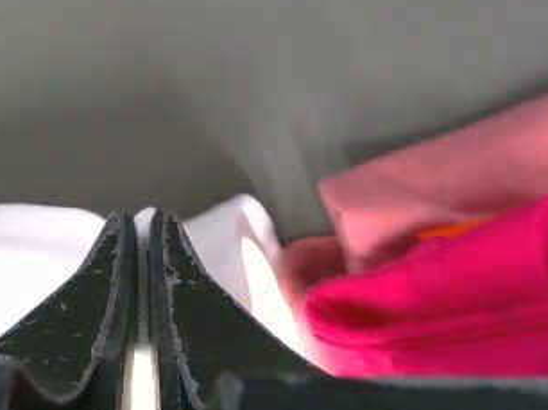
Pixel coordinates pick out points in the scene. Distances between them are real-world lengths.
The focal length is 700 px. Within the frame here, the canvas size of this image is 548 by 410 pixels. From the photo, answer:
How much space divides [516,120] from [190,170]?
0.293 feet

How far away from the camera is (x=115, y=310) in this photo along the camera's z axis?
9.1 cm

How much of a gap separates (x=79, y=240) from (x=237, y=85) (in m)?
0.07

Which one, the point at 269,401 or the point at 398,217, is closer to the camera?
the point at 269,401

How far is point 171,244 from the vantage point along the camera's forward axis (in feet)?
0.39

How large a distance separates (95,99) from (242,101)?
0.04m

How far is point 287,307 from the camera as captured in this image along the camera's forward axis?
0.20 m

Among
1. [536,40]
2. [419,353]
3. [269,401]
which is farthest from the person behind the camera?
[536,40]

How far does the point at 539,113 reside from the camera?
0.19 meters

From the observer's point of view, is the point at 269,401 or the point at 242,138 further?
the point at 242,138

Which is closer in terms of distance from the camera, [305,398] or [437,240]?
[305,398]

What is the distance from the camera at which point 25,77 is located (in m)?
0.20

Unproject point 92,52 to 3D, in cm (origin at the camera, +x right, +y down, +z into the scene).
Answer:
(-5.2, -4.4, 19.5)

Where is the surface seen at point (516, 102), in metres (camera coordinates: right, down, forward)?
(0.065, -0.028, 0.199)

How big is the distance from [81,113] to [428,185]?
0.10m

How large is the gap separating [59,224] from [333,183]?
84mm

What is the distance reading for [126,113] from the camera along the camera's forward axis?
20.2cm

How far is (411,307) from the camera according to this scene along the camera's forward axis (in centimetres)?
17.1

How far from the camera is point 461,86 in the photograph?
7.80 inches

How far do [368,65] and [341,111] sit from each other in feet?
0.05

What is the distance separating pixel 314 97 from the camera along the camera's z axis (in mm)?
200

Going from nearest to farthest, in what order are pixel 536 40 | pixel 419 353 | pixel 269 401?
pixel 269 401 → pixel 419 353 → pixel 536 40

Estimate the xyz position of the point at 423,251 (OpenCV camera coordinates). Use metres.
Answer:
(0.034, 0.010, 0.171)
